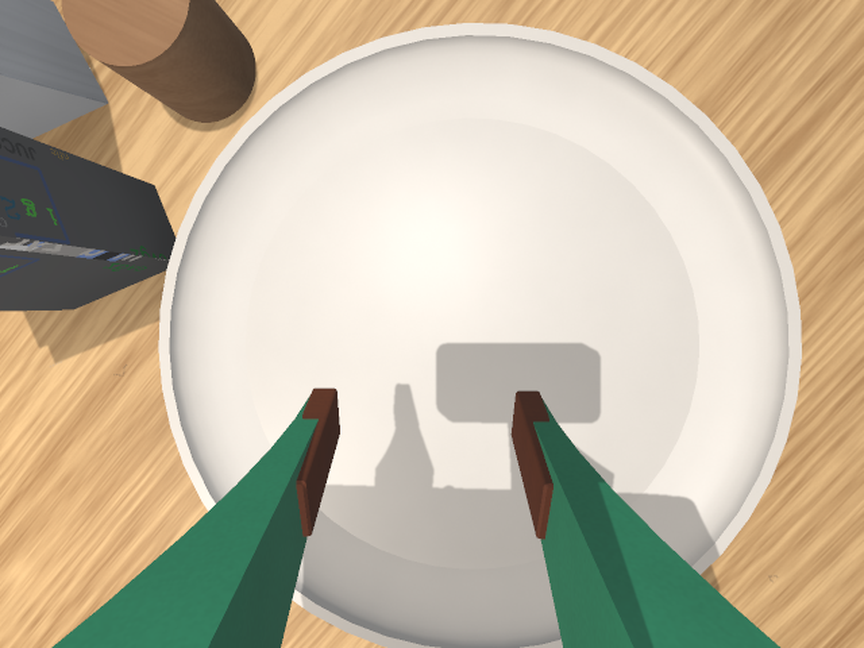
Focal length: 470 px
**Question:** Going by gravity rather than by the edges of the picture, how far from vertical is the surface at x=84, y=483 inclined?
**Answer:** ~90°.

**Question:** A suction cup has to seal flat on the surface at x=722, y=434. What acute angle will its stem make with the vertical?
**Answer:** ~21°.

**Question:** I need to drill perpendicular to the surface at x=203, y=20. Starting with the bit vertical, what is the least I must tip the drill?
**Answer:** ~90°.

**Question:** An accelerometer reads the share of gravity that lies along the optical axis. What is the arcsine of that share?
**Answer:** ~85°.

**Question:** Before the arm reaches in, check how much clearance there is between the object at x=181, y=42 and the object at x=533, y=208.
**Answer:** ~2cm.

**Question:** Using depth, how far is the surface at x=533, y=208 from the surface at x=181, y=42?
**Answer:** ~14cm.

